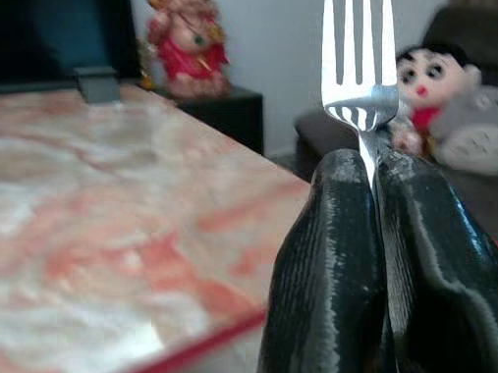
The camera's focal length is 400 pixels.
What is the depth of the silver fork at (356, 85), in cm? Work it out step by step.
True size ≈ 2.1 cm
Endpoints: (321, 85), (395, 85)
Apparent size = 395 - 321 = 74 px
Distance = focal length * true size / apparent size = 400 * 2.1 / 74 = 11.4 cm
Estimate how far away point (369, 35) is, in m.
0.12
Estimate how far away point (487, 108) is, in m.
1.26
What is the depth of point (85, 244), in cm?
32.2
